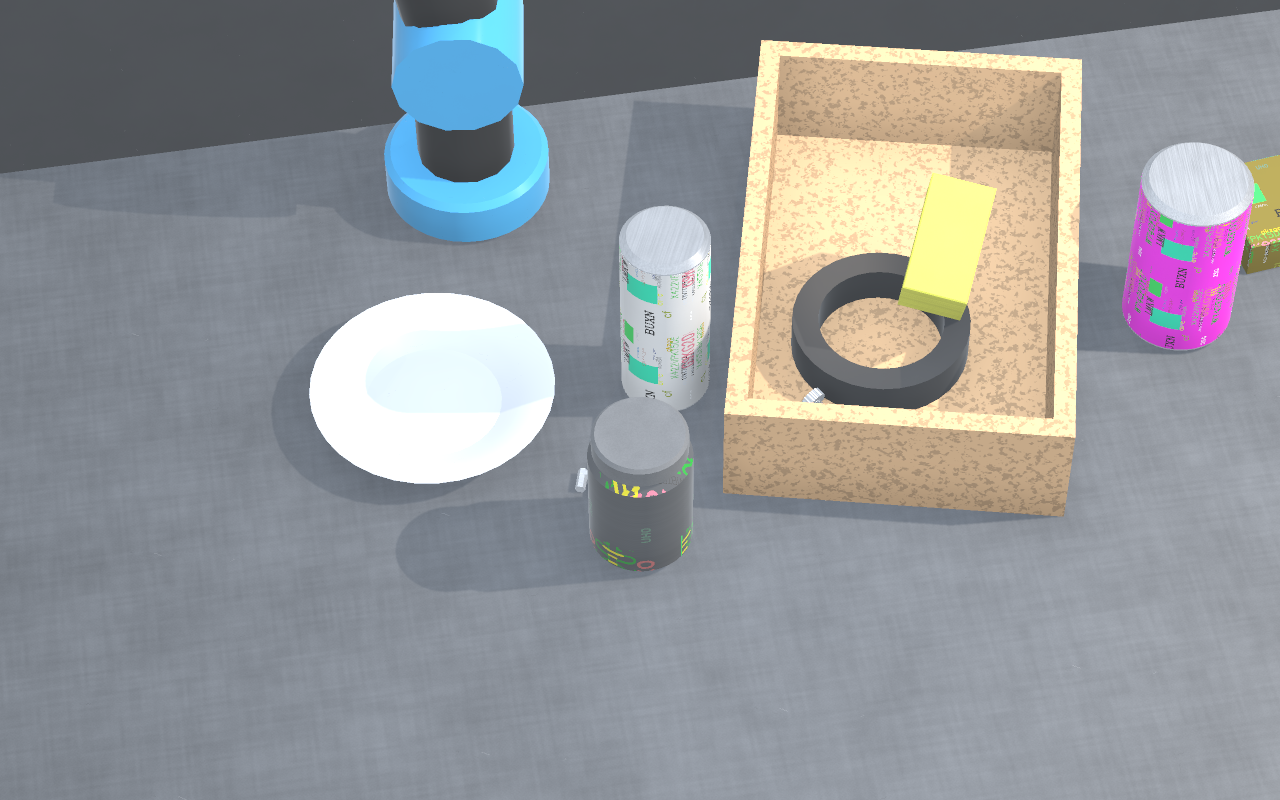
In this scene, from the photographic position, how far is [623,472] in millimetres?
1916

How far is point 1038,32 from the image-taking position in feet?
8.980

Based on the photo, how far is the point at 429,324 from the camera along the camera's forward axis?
6.869ft

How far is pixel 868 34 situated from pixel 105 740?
103.6 cm

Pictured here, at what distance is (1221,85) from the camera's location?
7.314ft

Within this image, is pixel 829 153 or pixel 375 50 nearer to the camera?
pixel 829 153

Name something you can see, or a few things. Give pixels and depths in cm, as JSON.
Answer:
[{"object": "plate", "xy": [432, 388], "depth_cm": 207.2}]

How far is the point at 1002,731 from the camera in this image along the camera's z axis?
1919 mm

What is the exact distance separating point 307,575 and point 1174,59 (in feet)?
2.229

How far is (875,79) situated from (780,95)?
62mm

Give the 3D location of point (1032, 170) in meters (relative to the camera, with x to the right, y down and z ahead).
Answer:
(0.249, -0.145, 2.180)

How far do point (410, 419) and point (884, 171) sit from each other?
354 mm

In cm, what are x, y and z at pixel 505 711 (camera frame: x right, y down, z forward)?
(-7.5, 17.5, 193.0)

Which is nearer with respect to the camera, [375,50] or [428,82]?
[428,82]

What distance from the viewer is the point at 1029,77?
2140 millimetres

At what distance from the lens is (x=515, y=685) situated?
1941 mm

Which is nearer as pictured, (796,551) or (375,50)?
(796,551)

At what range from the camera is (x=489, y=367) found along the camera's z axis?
2081mm
